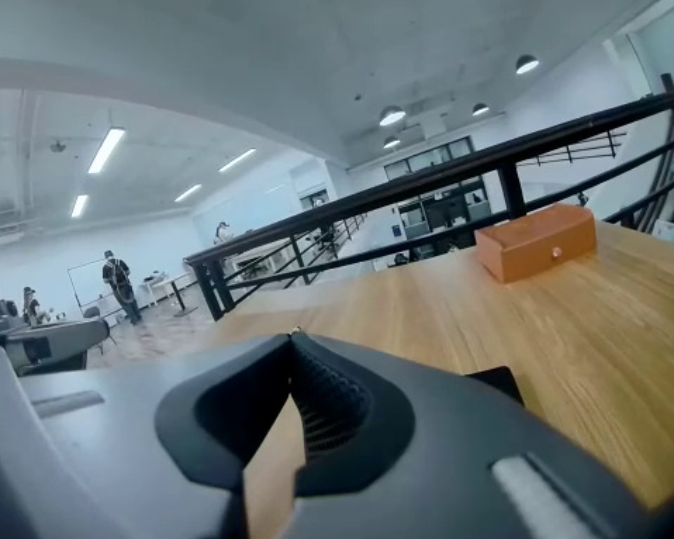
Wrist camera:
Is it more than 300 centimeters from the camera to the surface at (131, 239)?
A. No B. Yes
B
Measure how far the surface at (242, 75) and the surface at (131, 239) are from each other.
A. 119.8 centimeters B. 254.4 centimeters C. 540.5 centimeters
C
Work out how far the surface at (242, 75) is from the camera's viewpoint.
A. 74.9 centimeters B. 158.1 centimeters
B
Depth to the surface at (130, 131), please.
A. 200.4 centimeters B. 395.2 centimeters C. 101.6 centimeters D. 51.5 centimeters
A
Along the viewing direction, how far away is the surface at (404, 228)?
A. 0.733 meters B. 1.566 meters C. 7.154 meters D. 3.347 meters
C
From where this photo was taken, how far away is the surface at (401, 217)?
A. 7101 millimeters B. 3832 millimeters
A
